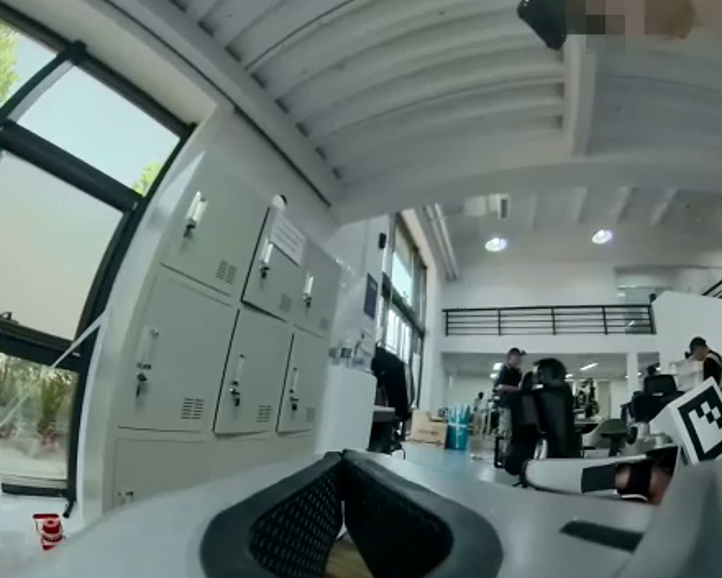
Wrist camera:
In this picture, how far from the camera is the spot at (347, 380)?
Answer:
1.25 m
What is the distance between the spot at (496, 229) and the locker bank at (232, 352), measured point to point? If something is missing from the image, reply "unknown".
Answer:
6.79 m
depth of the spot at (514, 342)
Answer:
5.80 m
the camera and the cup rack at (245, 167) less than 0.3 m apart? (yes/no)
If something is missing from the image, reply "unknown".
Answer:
unknown
